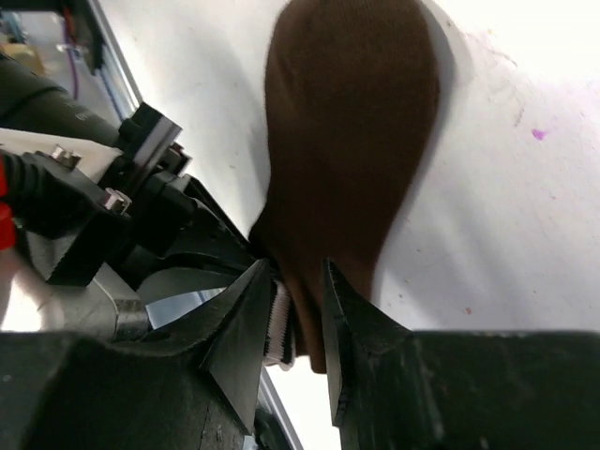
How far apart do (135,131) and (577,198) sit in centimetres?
12.8

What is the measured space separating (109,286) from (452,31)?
0.111 meters

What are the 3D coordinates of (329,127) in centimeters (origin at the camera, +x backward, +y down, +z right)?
(-15.5, -4.0, 0.9)

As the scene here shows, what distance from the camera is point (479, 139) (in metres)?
0.109

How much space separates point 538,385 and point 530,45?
9.1 centimetres

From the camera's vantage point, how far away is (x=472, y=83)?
0.344 feet

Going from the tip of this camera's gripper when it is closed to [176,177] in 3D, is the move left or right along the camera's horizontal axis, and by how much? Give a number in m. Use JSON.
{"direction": "left", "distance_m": 0.049}

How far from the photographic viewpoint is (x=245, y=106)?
20.6 cm

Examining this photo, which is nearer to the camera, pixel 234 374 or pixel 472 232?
pixel 234 374

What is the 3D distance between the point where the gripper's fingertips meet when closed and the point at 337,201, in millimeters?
39

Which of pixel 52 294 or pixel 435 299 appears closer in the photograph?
pixel 52 294

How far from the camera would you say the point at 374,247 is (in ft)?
0.528

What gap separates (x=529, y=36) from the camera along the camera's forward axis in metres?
0.090

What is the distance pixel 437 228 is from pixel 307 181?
2.75 inches

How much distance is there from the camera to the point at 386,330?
7.9cm

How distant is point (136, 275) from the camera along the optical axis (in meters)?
0.128

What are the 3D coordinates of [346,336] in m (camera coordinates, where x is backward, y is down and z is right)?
(-0.076, 0.023, 0.008)

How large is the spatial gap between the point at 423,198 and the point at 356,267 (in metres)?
0.055

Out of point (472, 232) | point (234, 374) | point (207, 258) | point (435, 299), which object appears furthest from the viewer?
point (207, 258)

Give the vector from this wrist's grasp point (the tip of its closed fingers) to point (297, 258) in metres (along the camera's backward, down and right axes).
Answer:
(-0.054, 0.001, 0.000)

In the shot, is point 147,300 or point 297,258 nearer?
point 147,300

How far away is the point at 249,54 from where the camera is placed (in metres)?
0.186

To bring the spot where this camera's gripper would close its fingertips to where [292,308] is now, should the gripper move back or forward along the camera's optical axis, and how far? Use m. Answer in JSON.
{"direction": "forward", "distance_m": 0.069}

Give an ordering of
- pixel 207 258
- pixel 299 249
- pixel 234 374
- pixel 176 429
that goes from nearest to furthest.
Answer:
pixel 176 429, pixel 234 374, pixel 207 258, pixel 299 249

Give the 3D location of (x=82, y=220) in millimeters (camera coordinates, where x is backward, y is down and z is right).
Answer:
(-69, 0, -43)

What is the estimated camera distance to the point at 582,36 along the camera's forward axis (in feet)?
0.270

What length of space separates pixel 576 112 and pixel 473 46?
3.2 centimetres
